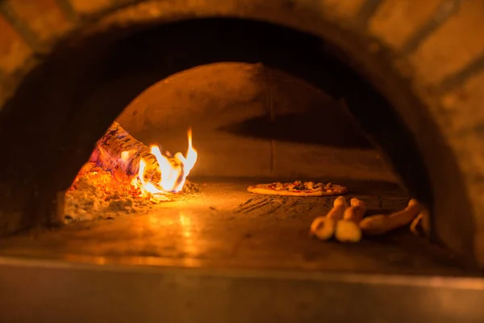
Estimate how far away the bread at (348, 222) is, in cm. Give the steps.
Edge pixels: (354, 197), (347, 242)
Actual span ~ 14.0 cm
Span in pixels = sqrt((354 - 347)**2 + (242 - 197)**2) = 46 px
Focal length ~ 400 px
Depth = focal length * actual span / span in pixels = 400 * 14.0 / 46 = 121.7 cm
